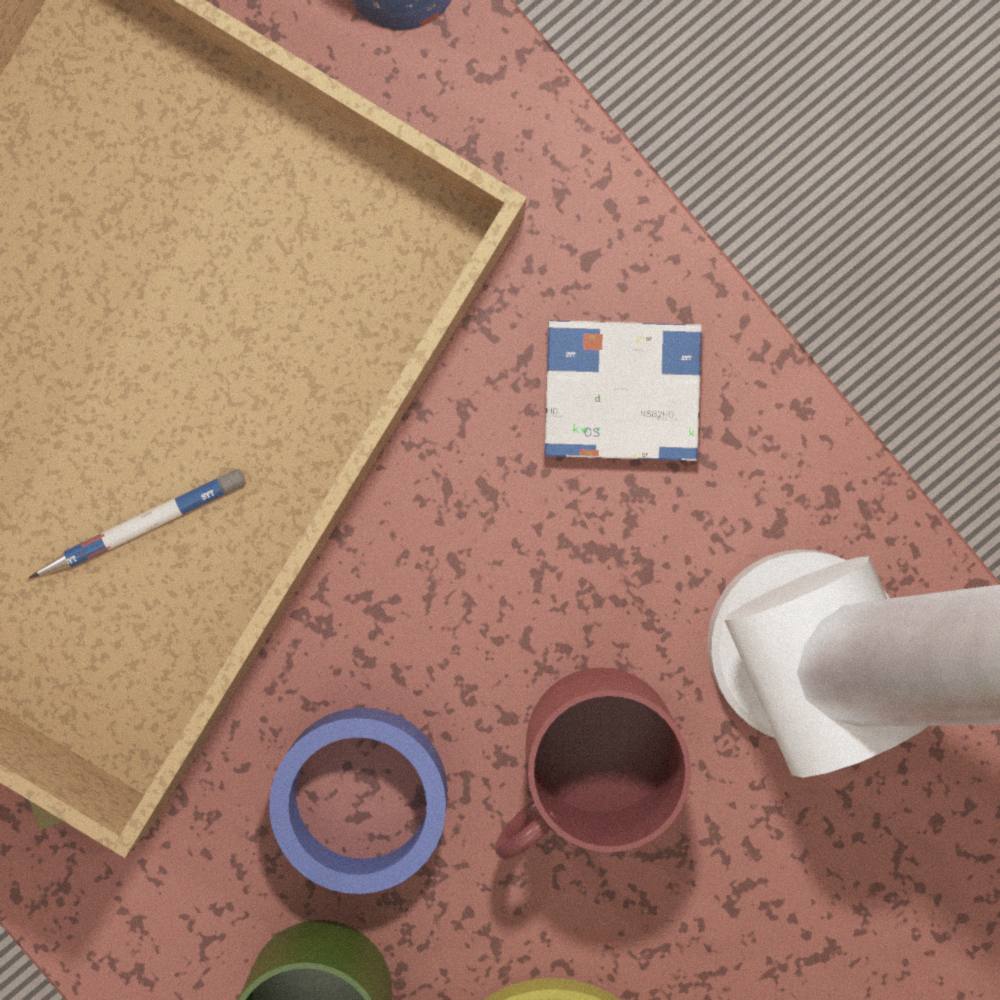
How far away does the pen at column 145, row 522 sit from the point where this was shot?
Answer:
Approx. 1.34 metres.
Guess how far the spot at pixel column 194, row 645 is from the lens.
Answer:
Approx. 1.35 metres.
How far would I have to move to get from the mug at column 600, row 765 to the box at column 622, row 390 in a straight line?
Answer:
Approx. 0.21 metres.
